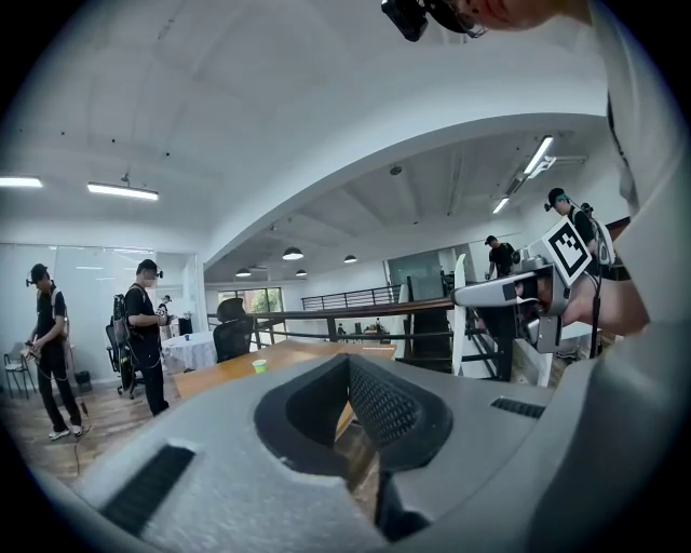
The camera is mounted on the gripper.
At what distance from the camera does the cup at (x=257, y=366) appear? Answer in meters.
0.742 m
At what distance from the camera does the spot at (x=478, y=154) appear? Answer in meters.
2.468 m
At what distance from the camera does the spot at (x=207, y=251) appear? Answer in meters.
2.987 m
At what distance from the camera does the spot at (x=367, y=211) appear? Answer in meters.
5.370 m
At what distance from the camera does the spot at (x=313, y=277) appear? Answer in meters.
9.018 m
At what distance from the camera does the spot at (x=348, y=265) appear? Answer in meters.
8.189 m
